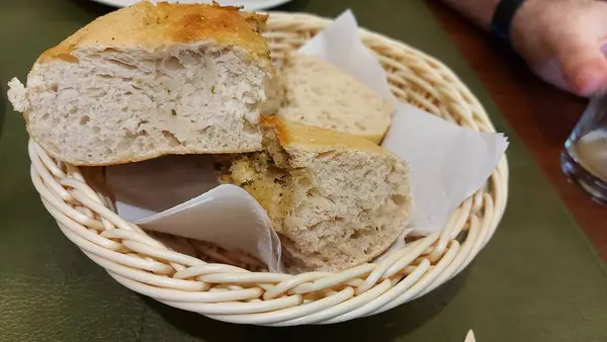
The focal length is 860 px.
To grasp the bread seen at (326,193), the gripper must open about 86 mm.
To fit around the wicker basket seen at (283,288), the fingers should spread 189 mm.
In this image, the depth of the bread seen at (326,193) is roughly 408 mm.
